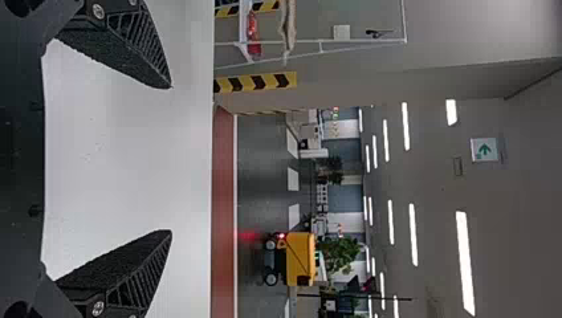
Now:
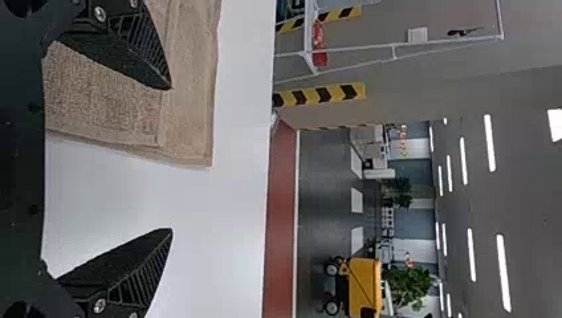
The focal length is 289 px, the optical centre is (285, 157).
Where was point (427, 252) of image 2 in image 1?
[356, 223]
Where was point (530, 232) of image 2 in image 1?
[432, 200]
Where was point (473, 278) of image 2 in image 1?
[392, 242]
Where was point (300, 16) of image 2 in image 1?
[234, 4]
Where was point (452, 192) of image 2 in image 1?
[377, 169]
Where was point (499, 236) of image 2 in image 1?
[410, 205]
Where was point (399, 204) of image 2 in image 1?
[332, 181]
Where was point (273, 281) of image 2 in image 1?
[215, 259]
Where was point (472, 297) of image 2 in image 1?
[391, 258]
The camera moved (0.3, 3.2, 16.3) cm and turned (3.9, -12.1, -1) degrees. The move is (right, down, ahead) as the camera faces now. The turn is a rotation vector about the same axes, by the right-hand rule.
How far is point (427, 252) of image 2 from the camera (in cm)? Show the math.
Match in image 1: (356, 223)
Lens distortion: small
Without the rotation = (356, 223) rotated by (-3.9, 12.1, 1) degrees = (426, 252)
Disparity in x = 426 - 427 = -1 px, too small to triangulate
Estimated depth ≈ 1297.3 cm
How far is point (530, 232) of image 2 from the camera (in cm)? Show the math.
Match in image 1: (432, 200)
Lens distortion: small
Without the rotation = (432, 200) rotated by (-3.9, 12.1, 1) degrees = (521, 232)
Disparity in x = 521 - 530 = -9 px, too small to triangulate
Estimated depth ≈ 401.1 cm
